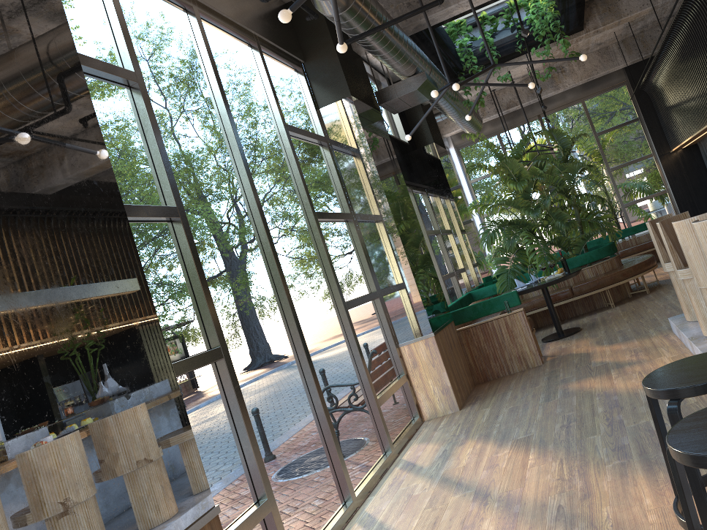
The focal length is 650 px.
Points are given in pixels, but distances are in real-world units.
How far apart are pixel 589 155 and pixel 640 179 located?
117 cm

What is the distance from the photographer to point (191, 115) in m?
4.30

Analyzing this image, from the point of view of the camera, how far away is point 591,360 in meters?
6.32

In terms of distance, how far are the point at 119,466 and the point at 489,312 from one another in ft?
17.7

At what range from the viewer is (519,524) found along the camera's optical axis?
3324mm

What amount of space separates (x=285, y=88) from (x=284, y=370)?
114 inches

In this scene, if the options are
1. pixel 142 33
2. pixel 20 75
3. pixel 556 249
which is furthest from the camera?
pixel 556 249

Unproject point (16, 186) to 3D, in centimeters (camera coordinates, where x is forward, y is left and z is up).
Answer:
(221, 109, 26)

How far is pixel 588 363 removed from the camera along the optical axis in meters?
6.21

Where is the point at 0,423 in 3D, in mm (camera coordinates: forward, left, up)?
(1910, 952, -425)

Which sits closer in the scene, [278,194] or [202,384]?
[202,384]

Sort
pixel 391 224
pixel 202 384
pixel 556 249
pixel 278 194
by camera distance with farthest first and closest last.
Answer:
pixel 556 249, pixel 391 224, pixel 278 194, pixel 202 384

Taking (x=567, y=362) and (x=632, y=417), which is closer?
(x=632, y=417)

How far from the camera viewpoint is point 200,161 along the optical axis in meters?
4.23

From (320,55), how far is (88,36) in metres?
3.27

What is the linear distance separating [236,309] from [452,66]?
6299 millimetres

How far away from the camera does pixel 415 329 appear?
6.38 m

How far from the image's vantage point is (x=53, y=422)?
207 cm

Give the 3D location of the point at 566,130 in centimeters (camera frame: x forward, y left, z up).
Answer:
(1350, -460, 290)

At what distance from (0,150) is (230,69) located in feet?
10.3

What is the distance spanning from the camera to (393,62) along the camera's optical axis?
6558mm

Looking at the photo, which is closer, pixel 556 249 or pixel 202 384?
pixel 202 384

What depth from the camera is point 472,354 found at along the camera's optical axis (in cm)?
721
